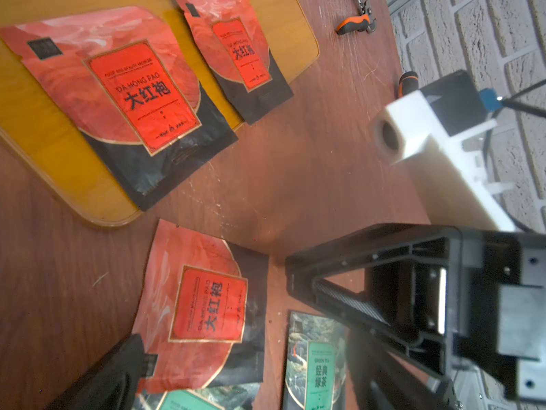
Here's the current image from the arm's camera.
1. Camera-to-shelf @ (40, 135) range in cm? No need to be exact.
9
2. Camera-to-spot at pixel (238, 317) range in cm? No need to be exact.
15
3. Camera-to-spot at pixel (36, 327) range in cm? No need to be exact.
8
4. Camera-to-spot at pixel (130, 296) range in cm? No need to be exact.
11
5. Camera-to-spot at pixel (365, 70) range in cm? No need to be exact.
41
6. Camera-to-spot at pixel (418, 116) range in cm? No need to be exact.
15
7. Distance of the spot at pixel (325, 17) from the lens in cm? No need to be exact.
34
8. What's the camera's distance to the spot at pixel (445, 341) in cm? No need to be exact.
12
